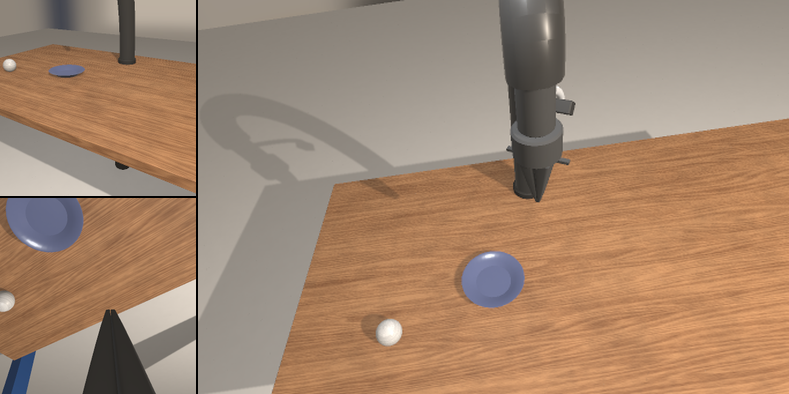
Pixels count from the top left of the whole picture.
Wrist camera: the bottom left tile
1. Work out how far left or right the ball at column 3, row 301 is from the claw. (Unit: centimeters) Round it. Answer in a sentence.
Lining my fingers up with the ball at column 3, row 301 takes a sideways move of 24 centimeters left.
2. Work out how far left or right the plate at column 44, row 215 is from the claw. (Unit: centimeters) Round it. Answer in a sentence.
Lining my fingers up with the plate at column 44, row 215 takes a sideways move of 12 centimeters left.
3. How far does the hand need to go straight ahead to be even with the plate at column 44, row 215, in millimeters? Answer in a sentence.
For the fingertips to be even with the plate at column 44, row 215, the arm must advance 303 millimeters.
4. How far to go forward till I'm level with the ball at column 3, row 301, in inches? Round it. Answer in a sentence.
In the pointing direction, the distance still to close between the jaws and the ball at column 3, row 301 is 10 inches.
